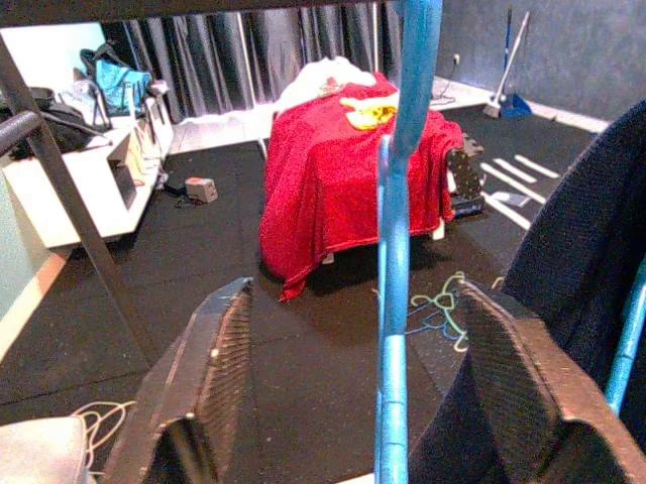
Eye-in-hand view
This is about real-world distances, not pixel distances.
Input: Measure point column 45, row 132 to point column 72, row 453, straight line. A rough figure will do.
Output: 520 millimeters.
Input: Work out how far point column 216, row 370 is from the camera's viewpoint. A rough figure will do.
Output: 75 millimeters.
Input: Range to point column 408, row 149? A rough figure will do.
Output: 123 millimeters.
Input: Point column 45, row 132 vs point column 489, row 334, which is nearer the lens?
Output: Point column 489, row 334.
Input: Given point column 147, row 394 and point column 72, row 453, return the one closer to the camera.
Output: Point column 147, row 394.
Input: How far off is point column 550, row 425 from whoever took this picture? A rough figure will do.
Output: 67 millimeters.
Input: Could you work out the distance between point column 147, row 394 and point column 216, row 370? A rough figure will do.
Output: 12 millimeters.
